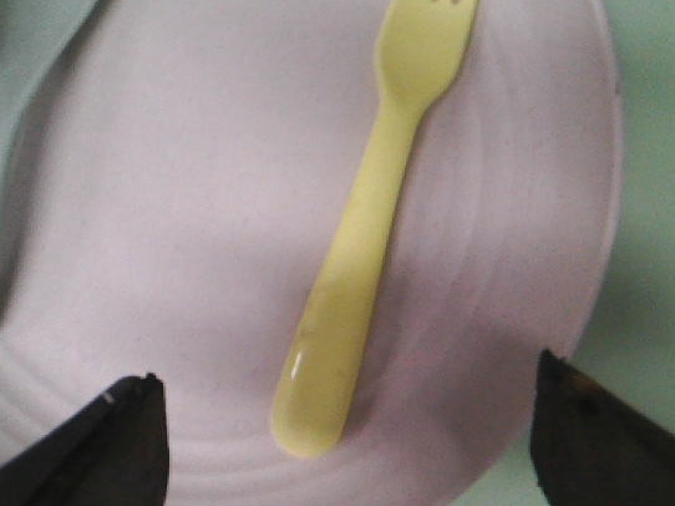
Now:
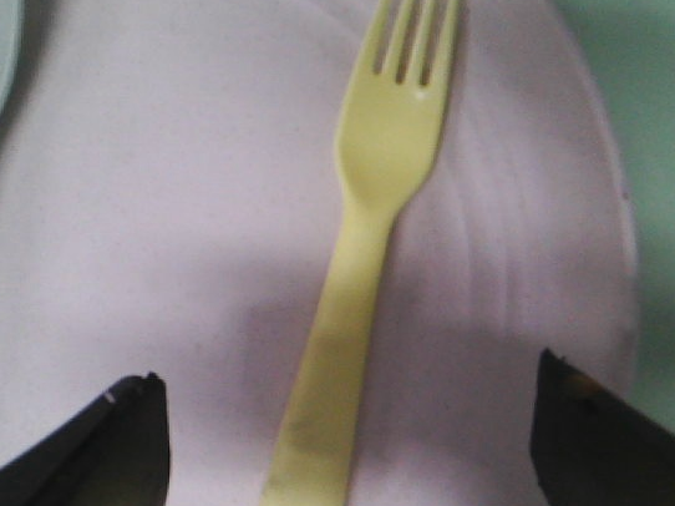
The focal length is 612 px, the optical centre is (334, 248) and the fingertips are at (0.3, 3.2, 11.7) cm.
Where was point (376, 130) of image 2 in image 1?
[412, 37]
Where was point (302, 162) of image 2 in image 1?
[345, 66]
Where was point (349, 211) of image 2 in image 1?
[383, 104]
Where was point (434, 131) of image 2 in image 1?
[460, 43]
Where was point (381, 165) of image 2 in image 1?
[414, 68]
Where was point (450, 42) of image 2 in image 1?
out of view
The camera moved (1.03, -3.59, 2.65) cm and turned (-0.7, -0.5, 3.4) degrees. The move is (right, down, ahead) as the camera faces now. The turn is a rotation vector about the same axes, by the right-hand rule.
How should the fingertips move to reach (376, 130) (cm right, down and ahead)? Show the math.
Match in image 1: (412, 37)
Lens distortion: small
Corrected for the turn = (412, 37) rotated by (0.7, 0.5, -3.4) degrees = (405, 24)
Parallax in y = 24 − 130 = -106 px
Pixels from centre = 24 − 248 = -224 px
Depth = (focal length × move down − pixels from centre × move ahead) ÷ parallax = (612 × (-3.59) − (-224) × 2.65) ÷ (-106) = (-2197.08 − (-593.6)) ÷ (-106) = -1603.48 ÷ (-106) = 15.1 cm
Right of the camera = (x − centre x) × depth ÷ focal length = (376 − 334) × 15.1 ÷ 612 = 1.0 cm
Down from the camera = (y − centre y) × depth ÷ focal length = (130 − 248) × 15.1 ÷ 612 = -2.9 cm
Offset = (right, down, depth) − fingertips = (1.0, -2.9, 15.1) − (0.3, 3.2, 11.7) = (0.7, -6.1, 3.4) cm
Between the fingers? no
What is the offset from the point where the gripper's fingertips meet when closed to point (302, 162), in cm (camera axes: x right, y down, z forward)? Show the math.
Match in image 1: (345, 66)
Lens distortion: small
Corrected for the turn = (345, 66) rotated by (0.7, 0.5, -3.4) degrees = (339, 57)
Parallax in y = 57 − 162 = -105 px
Pixels from centre = 57 − 248 = -191 px
Depth = (focal length × move down − pixels from centre × move ahead) ÷ parallax = (612 × (-3.59) − (-191) × 2.65) ÷ (-105) = (-2197.08 − (-506.15)) ÷ (-105) = -1690.93 ÷ (-105) = 16.1 cm
Right of the camera = (x − centre x) × depth ÷ focal length = (302 − 334) × 16.1 ÷ 612 = -0.8 cm
Down from the camera = (y − centre y) × depth ÷ focal length = (162 − 248) × 16.1 ÷ 612 = -2.3 cm
Offset = (right, down, depth) − fingertips = (-0.8, -2.3, 16.1) − (0.3, 3.2, 11.7) = (-1.1, -5.5, 4.4) cm
Between the fingers? no
